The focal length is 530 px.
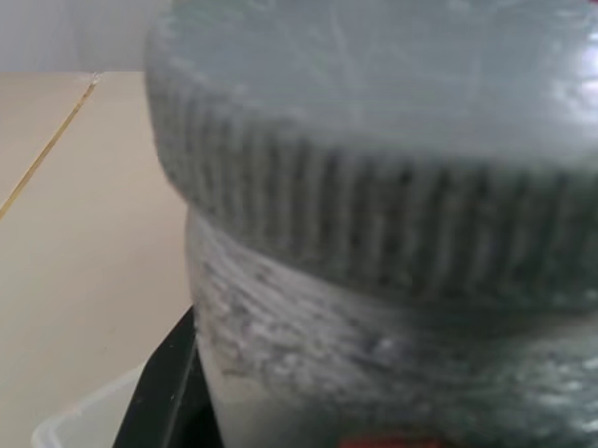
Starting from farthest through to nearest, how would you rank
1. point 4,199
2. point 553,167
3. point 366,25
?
point 4,199 > point 366,25 > point 553,167

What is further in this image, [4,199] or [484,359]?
[4,199]

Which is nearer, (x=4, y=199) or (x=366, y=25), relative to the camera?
(x=366, y=25)

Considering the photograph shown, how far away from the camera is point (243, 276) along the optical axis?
0.059 metres

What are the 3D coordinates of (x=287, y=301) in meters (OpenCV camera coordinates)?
(-0.001, 0.008, 0.057)

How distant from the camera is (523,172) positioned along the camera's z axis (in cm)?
4.2

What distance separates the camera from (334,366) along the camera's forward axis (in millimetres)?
56

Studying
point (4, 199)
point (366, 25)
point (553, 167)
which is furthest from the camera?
point (4, 199)

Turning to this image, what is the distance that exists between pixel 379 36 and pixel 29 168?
1.453 feet

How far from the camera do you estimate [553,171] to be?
42 millimetres

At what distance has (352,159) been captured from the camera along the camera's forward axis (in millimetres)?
45

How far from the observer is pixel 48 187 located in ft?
1.358

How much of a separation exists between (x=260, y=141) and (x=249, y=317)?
22 millimetres

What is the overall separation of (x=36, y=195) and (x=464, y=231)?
0.419 m

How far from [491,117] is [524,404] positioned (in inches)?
1.18

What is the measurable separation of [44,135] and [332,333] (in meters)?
0.499

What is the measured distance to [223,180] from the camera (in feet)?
0.174

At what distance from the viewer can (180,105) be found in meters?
0.053

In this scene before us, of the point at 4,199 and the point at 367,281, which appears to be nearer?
the point at 367,281

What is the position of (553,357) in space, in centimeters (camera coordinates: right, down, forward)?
(2.6, 1.4, 5.2)

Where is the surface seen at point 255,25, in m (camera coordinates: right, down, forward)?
(-0.005, -0.024, 0.063)

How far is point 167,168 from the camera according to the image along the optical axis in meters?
0.060

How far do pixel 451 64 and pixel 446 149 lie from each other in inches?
0.65
